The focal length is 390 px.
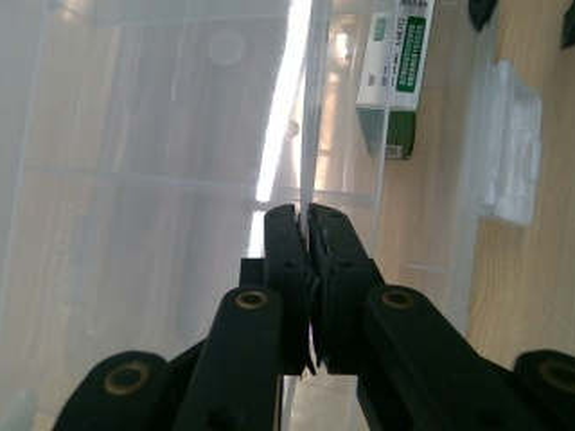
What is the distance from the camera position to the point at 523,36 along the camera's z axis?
0.259 meters

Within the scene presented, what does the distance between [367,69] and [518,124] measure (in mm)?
78

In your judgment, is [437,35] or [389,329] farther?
[437,35]

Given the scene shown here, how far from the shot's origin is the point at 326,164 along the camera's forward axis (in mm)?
283

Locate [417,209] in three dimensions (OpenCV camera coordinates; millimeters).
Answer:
(86, -4, 265)

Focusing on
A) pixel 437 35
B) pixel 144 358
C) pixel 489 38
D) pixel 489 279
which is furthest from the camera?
pixel 437 35

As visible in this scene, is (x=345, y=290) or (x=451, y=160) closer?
(x=345, y=290)

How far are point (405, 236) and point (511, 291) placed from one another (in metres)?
0.070

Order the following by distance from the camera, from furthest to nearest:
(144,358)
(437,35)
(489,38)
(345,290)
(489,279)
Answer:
1. (437,35)
2. (489,279)
3. (489,38)
4. (345,290)
5. (144,358)

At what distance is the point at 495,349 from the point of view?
0.245m

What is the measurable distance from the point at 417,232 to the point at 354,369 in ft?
0.642

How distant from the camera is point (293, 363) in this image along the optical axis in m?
0.083

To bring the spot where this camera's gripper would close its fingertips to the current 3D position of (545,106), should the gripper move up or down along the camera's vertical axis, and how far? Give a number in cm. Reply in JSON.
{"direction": "up", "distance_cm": 7.5}

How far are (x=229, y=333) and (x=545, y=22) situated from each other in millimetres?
295

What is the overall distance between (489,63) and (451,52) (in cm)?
11.2

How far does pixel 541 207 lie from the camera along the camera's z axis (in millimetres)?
246

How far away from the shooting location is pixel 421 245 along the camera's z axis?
0.261 metres

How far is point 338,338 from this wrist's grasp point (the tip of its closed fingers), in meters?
0.038

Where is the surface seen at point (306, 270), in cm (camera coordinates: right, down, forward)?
(0.4, 1.2, 8.5)

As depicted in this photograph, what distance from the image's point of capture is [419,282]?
0.259m

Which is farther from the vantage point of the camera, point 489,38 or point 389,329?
point 489,38

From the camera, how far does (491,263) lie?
0.821 ft

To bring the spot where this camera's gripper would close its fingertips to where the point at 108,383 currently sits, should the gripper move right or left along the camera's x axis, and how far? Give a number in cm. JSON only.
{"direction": "left", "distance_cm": 2.8}

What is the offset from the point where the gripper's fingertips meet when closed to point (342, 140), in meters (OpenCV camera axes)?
(0.036, -0.061, 0.168)

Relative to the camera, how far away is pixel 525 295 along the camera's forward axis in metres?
0.244

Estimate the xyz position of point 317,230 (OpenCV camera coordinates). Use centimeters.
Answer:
(0.8, 0.4, 10.4)

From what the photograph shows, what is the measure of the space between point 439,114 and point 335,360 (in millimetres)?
229
